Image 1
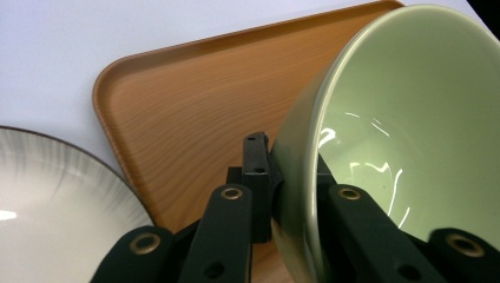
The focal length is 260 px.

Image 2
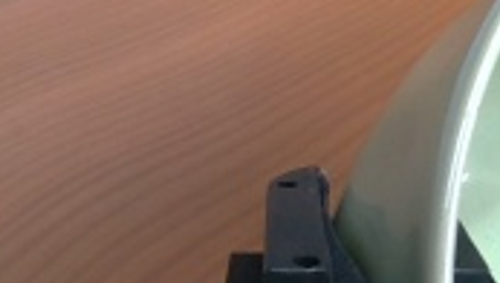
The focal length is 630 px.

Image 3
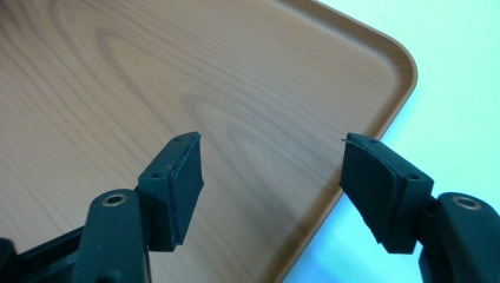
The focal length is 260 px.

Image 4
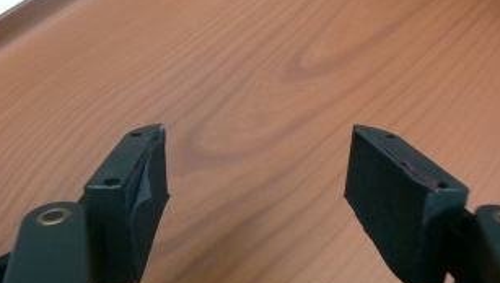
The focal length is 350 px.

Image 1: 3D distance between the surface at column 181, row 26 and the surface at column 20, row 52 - 0.110 metres
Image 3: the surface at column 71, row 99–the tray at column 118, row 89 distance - 0.032 metres
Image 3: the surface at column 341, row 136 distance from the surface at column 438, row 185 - 0.061 metres
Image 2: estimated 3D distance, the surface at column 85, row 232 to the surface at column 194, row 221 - 0.029 metres
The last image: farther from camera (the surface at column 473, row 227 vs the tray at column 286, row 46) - the tray at column 286, row 46
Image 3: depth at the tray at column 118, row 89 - 0.176 metres
